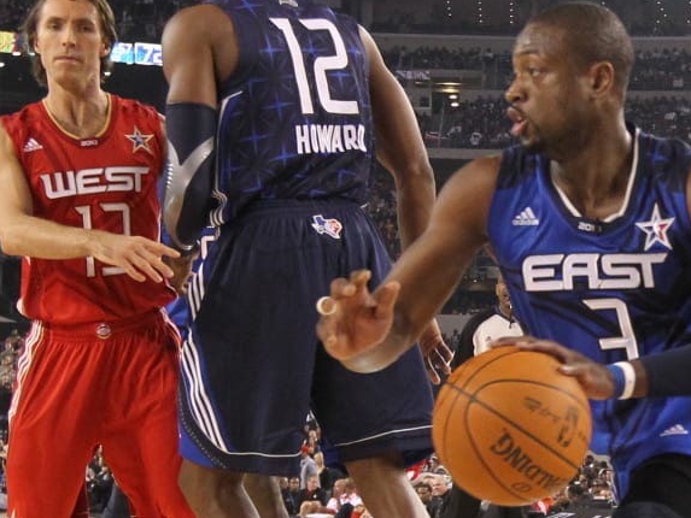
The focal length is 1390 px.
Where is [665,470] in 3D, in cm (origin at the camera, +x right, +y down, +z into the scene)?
(67, 44, 290)

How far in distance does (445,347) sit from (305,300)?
0.65 meters

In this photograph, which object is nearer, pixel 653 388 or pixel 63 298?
pixel 653 388

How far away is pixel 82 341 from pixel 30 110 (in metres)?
0.82

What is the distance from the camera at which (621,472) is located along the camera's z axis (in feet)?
9.89

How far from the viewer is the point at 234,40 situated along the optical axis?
13.2ft

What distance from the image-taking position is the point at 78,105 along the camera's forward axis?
4.60 metres

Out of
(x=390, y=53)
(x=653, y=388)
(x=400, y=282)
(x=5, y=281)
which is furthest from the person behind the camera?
(x=390, y=53)

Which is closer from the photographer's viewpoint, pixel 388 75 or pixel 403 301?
pixel 403 301

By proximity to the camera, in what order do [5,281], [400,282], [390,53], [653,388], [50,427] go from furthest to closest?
[390,53] > [5,281] > [50,427] > [400,282] > [653,388]

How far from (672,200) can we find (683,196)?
0.02 m

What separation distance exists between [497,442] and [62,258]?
180 centimetres

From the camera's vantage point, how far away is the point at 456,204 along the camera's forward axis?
332cm

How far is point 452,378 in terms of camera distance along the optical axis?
9.53 feet

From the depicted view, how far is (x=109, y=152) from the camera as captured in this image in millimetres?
4548

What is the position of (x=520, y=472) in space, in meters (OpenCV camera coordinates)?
(0.35, 0.42, 2.75)

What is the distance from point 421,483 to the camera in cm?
1912

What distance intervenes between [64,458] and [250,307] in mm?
830

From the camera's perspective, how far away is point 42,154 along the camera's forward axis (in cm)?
448

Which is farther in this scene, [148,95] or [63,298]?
[148,95]

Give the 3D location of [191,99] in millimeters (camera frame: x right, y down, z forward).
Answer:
(-436, -451, 3926)

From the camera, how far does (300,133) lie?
13.2 ft

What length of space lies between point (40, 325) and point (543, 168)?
6.24ft
